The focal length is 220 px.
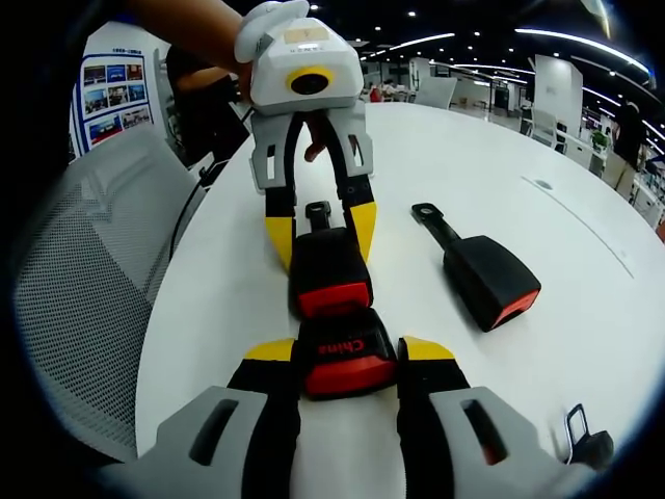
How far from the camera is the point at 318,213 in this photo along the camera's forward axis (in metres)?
0.238

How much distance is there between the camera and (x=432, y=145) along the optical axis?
44.5 cm

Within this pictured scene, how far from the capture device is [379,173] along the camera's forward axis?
326mm

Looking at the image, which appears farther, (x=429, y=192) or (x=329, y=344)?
(x=429, y=192)

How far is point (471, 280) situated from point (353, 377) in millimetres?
96

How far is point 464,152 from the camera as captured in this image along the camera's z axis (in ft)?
1.327

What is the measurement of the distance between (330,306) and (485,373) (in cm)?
10.9

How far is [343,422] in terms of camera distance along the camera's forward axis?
0.295 feet

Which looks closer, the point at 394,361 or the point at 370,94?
the point at 394,361

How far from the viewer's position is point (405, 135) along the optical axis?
0.523 m

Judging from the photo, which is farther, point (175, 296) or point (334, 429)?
point (175, 296)

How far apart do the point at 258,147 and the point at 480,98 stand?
6968mm

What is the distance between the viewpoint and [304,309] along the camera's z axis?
0.416ft

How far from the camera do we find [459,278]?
13.8 cm

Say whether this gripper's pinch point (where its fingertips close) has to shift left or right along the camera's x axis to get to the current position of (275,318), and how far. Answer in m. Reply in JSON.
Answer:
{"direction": "left", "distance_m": 0.050}

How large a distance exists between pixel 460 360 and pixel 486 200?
22.6 centimetres

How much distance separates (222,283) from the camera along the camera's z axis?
177mm

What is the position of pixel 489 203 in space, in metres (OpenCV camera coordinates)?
(0.198, -0.056, 0.238)

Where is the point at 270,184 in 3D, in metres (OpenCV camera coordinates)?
(-0.053, -0.047, 0.158)

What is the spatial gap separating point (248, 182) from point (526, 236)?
0.425 m

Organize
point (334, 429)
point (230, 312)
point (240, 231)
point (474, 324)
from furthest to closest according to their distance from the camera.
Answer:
point (240, 231)
point (230, 312)
point (474, 324)
point (334, 429)

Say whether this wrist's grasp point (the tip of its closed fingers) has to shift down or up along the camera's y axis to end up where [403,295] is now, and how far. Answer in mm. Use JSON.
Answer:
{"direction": "up", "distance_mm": 26}

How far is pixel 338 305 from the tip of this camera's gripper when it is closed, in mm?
27

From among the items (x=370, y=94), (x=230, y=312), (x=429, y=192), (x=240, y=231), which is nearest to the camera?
(x=230, y=312)

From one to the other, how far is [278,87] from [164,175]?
30.9 cm

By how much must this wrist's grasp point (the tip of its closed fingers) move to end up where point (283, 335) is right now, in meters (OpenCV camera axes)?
(-0.042, -0.001, 0.011)

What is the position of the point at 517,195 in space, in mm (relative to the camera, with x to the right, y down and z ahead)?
(274, -76, 250)
